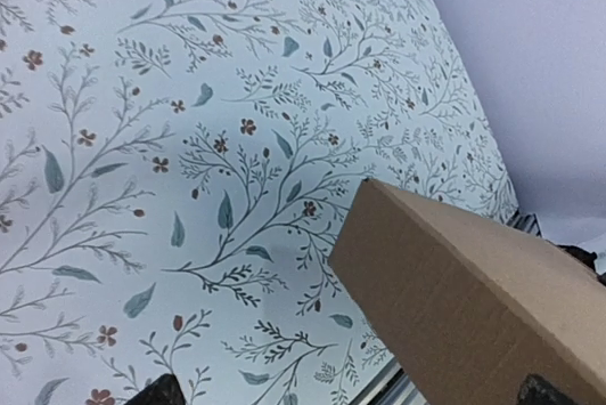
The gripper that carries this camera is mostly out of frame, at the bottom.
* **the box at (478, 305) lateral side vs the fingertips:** right
